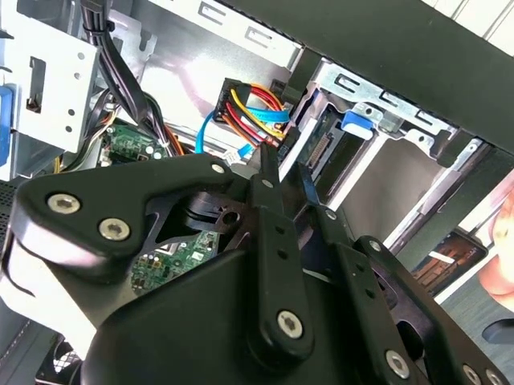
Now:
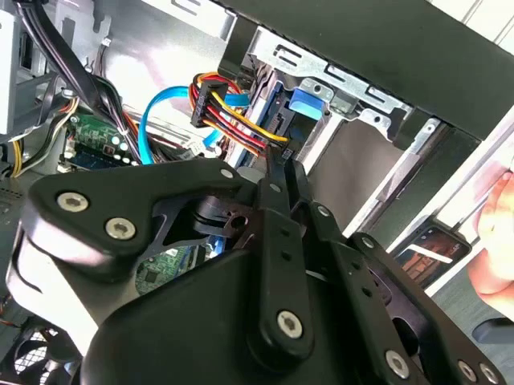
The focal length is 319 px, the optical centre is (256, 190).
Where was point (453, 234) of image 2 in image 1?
[470, 238]
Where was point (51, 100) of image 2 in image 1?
[99, 114]
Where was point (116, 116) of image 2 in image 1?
[159, 129]
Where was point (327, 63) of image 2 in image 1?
[382, 90]
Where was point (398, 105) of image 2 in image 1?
[445, 127]
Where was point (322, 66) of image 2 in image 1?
[378, 92]
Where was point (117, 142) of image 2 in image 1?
[151, 151]
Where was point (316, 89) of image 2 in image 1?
[368, 112]
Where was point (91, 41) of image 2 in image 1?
[137, 58]
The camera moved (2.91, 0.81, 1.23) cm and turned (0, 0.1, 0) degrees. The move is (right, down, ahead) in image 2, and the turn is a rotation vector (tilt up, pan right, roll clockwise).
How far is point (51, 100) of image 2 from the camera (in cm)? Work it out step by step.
In image 1: (99, 114)
Lens distortion: small
Without the rotation = (99, 114) rotated by (0, -0.1, 0) degrees = (98, 114)
Shift in x = 98 - 51 = 47 px
Pixels from centre = 98 - 256 = -158 px
Depth = (focal length * move right - pixels from centre * move ahead) / shift = (319 * 2.91 - (-158) * 1.23) / 47 = (928.29 - (-194.34)) / 47 = 1122.63 / 47 = 23.9 cm
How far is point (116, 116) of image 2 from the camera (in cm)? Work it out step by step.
In image 1: (159, 129)
Lens distortion: small
Without the rotation = (159, 129) rotated by (0, -0.1, 0) degrees = (158, 129)
Shift in x = 158 - 116 = 42 px
Pixels from centre = 158 - 256 = -98 px
Depth = (focal length * move right - pixels from centre * move ahead) / shift = (319 * 2.91 - (-98) * 1.23) / 42 = (928.29 - (-120.54)) / 42 = 1048.83 / 42 = 25.0 cm
